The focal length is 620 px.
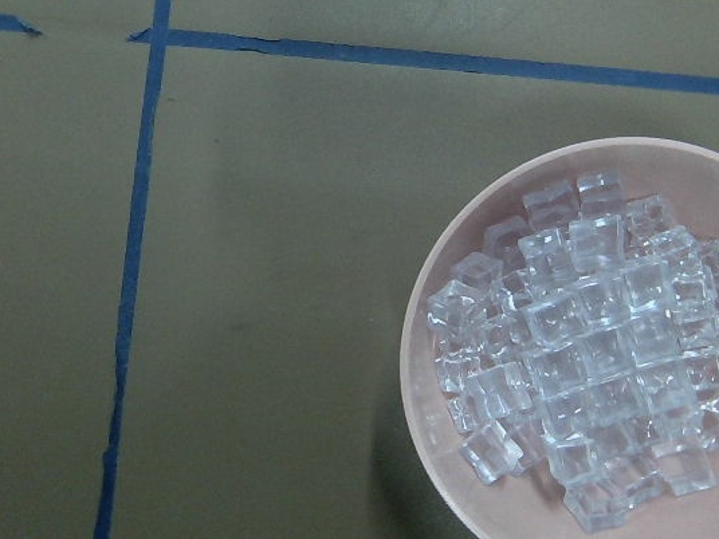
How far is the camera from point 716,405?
0.32 m

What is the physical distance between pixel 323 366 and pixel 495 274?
0.12 m

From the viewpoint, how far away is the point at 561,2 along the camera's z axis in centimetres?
36.6

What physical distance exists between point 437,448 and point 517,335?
71 millimetres

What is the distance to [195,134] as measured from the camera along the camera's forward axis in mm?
377

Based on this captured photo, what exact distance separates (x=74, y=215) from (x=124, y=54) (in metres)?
0.10

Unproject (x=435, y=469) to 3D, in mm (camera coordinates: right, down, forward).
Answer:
(34, 89, 276)

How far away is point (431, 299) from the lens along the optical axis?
31.4 cm

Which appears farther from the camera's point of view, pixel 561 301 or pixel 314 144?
pixel 314 144

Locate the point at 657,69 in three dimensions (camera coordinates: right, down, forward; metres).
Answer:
(0.177, -0.119, 0.364)

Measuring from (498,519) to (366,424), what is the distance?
0.10 metres

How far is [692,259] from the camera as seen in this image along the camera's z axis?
311 mm

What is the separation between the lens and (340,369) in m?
0.37

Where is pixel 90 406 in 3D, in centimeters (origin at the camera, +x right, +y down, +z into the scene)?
(-16.4, 8.4, 38.0)

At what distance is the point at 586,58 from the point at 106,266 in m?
0.32

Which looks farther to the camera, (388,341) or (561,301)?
(388,341)

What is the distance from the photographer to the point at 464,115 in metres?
0.37

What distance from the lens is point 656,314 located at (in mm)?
308

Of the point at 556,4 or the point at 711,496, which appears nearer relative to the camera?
the point at 711,496

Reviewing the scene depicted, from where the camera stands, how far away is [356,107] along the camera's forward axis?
1.221ft

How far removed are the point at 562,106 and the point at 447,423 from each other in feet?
0.65
